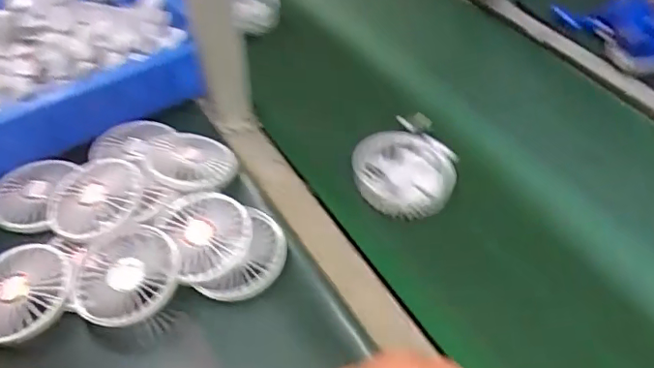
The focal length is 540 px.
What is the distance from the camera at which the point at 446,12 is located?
102.4 centimetres

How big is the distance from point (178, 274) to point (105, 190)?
0.120m

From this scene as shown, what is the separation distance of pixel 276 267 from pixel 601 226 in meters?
0.311

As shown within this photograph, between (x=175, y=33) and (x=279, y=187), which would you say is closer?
(x=279, y=187)

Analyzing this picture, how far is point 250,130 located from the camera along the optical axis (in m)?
0.618

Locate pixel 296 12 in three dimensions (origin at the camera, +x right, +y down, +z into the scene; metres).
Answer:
(-0.049, -0.274, 0.856)

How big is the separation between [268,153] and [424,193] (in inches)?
6.89

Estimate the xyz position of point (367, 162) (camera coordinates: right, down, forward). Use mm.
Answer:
(42, -23, 559)

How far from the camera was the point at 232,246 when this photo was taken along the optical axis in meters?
0.472

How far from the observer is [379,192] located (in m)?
0.528

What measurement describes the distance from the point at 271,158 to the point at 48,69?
0.249 m

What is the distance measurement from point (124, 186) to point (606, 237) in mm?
458

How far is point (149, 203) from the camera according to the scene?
19.89 inches

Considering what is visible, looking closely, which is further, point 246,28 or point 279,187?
point 246,28

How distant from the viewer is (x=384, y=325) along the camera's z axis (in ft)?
1.497

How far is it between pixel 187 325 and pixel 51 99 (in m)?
0.275

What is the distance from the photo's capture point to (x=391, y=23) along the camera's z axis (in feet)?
4.117

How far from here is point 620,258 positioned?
495 millimetres

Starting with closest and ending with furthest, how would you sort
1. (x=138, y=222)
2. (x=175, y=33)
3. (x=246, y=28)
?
(x=138, y=222)
(x=175, y=33)
(x=246, y=28)

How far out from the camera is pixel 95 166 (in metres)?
0.541

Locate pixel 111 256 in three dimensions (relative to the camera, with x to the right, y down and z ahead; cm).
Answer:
(-19.0, 6.4, 47.4)

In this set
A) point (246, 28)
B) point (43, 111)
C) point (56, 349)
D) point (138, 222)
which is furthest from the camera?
point (246, 28)

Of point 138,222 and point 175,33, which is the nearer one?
point 138,222
